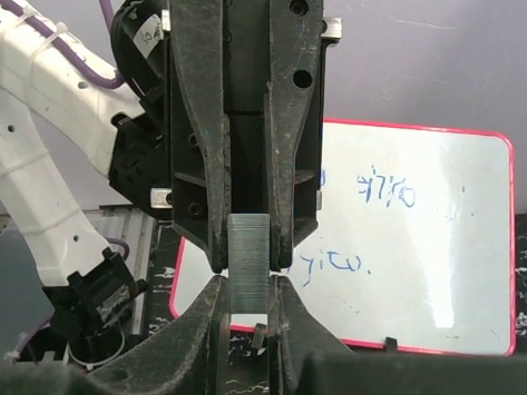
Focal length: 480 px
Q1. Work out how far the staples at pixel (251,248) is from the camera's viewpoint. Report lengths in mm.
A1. Close to 149 mm.

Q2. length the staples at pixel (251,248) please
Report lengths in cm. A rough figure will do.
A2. Roughly 3 cm at its longest.

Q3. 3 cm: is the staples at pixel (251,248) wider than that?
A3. No

